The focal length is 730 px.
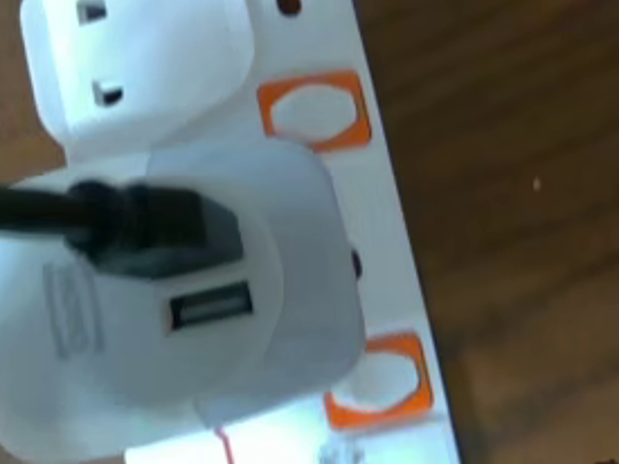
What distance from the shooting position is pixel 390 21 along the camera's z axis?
0.582 feet

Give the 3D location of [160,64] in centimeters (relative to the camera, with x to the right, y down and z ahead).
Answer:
(-3.0, -3.4, 14.8)

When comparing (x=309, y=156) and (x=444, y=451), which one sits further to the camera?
(x=444, y=451)

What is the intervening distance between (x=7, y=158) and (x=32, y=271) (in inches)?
2.94

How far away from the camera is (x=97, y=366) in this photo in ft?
0.370

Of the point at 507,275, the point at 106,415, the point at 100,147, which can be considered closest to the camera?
the point at 106,415

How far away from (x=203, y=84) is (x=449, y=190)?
61mm

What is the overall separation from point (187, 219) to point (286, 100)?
6.6cm

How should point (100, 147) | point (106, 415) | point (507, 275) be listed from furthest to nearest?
point (507, 275)
point (100, 147)
point (106, 415)

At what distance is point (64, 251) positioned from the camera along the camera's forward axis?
0.377 feet

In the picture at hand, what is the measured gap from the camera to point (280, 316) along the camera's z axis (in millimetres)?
112

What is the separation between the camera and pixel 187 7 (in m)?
0.149

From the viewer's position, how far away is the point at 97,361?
0.370 feet

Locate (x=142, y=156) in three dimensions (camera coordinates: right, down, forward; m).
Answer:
(-0.028, -0.013, 0.121)

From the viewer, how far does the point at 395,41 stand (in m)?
0.177

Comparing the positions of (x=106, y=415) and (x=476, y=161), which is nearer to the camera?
(x=106, y=415)

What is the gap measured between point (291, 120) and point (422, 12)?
0.049 metres

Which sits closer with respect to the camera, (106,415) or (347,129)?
(106,415)

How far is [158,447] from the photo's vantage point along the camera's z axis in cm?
14.4

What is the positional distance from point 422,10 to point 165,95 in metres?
0.066

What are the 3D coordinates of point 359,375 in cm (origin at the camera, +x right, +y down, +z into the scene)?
(0.9, 2.8, 14.6)

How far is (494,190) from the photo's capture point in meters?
0.172

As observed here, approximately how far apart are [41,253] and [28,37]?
2.27 inches
